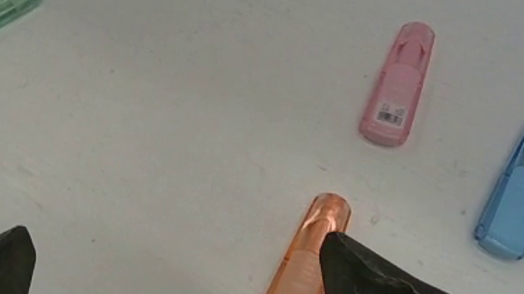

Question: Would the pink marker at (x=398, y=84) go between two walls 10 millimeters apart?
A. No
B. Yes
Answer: A

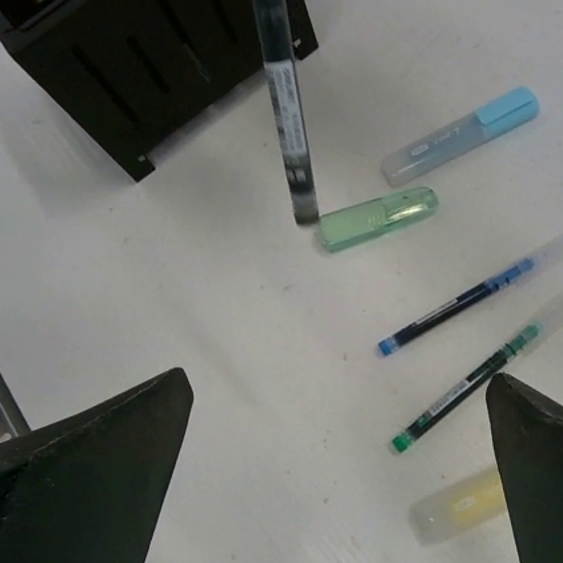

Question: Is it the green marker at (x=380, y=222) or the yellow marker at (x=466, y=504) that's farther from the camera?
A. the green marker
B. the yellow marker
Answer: A

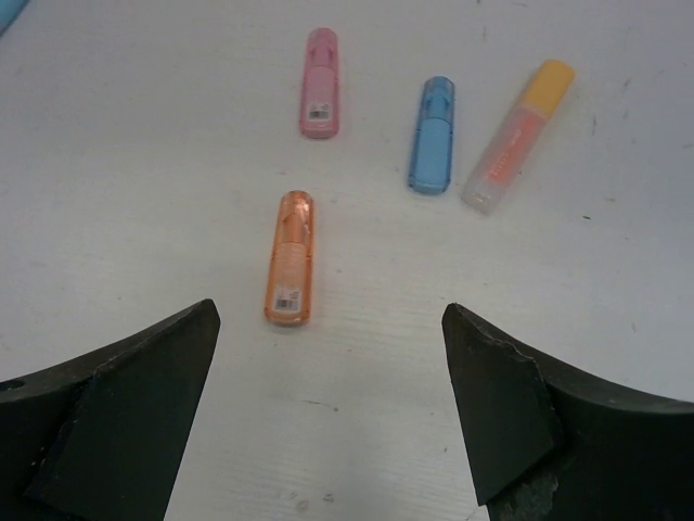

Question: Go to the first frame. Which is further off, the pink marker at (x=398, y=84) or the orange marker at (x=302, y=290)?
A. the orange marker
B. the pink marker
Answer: B

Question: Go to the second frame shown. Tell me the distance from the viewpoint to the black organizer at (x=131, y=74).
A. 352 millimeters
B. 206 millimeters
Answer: A

